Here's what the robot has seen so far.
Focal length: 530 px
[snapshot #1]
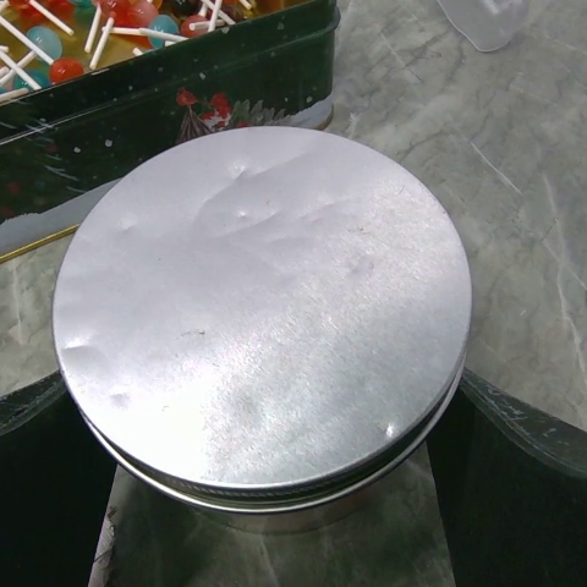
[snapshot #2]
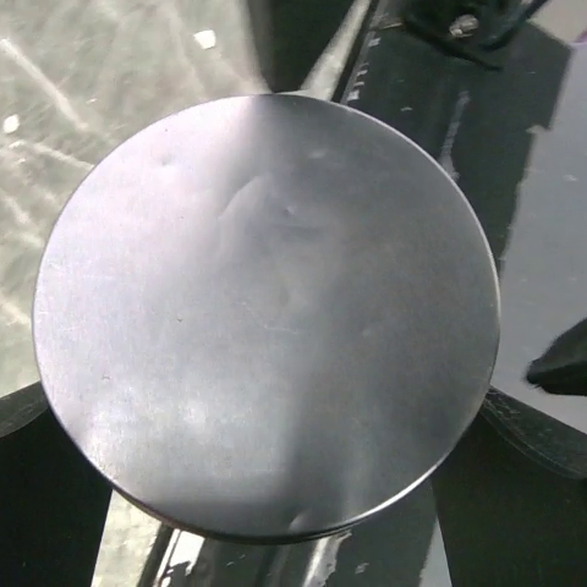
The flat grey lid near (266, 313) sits 89 mm from the camera.
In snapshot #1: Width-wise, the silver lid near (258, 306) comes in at 77 mm.
